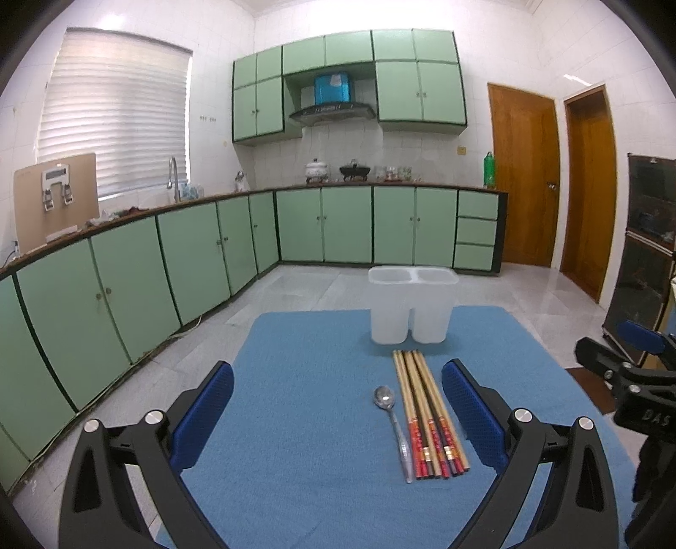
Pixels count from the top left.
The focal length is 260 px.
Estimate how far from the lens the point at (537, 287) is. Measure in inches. About 71.1 in
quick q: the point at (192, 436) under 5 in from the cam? Yep
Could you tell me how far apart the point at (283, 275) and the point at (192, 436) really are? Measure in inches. About 90.9 in
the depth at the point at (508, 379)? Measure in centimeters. About 33.0 cm
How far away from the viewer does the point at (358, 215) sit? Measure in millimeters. About 2215 mm
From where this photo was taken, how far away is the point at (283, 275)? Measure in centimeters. About 232.8 cm
